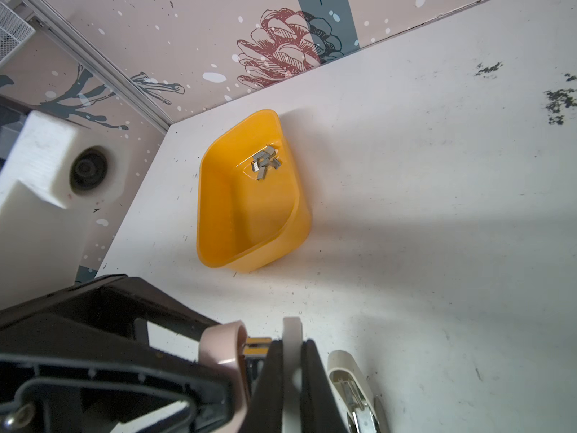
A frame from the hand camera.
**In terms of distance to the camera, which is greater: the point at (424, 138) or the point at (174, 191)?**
The point at (174, 191).

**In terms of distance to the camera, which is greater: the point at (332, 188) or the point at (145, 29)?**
The point at (145, 29).

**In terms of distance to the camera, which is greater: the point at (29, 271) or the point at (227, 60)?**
The point at (227, 60).

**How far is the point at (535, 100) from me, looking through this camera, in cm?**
About 26.5 cm.

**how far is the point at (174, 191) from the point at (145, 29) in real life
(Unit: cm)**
About 36.1 cm.

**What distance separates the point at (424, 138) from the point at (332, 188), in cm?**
About 13.4 cm.

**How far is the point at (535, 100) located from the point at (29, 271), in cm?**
About 44.3 cm.

